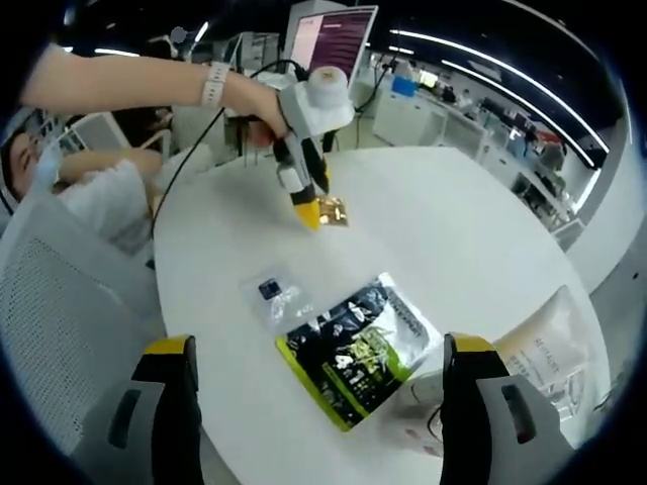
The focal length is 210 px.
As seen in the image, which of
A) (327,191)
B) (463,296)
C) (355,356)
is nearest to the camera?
(355,356)

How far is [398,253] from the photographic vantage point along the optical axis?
0.299 meters

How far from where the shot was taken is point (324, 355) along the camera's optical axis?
0.628 ft

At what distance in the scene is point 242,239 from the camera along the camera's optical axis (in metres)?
0.275

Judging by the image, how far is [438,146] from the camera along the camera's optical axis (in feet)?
5.364

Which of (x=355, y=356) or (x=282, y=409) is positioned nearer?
(x=282, y=409)

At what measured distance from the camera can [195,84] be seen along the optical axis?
14.5 centimetres

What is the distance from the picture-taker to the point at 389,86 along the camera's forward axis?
2.170m

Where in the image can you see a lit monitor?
(334, 40)

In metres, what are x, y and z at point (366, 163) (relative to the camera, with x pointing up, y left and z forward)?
(0.192, -0.110, 0.479)

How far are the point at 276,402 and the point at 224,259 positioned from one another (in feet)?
0.584

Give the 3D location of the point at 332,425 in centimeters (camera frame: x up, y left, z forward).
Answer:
(-16.9, -1.1, 14.4)

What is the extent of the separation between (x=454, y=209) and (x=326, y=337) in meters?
0.403

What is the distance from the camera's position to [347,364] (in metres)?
0.187

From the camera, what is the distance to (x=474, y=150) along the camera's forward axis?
131.3 centimetres

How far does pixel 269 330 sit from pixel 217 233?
0.156 metres

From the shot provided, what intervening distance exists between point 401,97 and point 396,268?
2.602m

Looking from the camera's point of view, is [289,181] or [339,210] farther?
[339,210]
